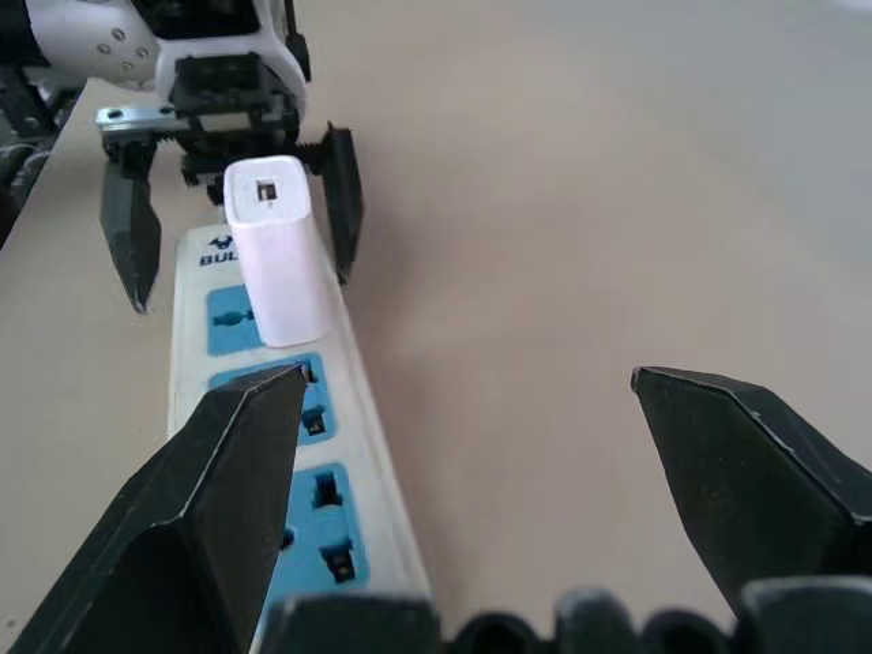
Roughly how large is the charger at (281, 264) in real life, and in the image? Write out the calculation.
Physical span ~ 5.8 cm
Edge pixels: (257, 158), (299, 343)
Span in pixels = sqrt((299 - 257)**2 + (343 - 158)**2) = 190 px
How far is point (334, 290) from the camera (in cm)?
18.7
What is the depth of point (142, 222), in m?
0.20
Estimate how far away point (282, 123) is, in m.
0.21
